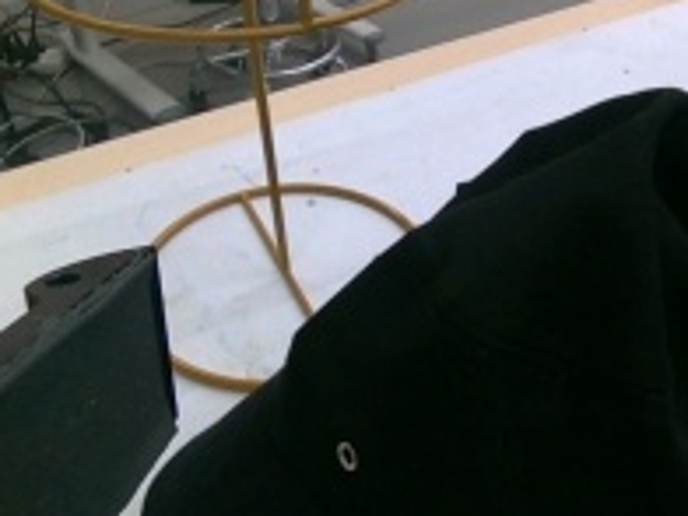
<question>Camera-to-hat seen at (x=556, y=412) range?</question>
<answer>Approx. 184 millimetres.</answer>
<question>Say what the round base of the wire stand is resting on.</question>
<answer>A white tabletop.</answer>
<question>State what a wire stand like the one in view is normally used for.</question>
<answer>Holding or displaying items.</answer>
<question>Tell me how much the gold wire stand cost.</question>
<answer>Can't tell from the photo.</answer>
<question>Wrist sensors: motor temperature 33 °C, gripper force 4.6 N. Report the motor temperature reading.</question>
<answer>33 °C</answer>
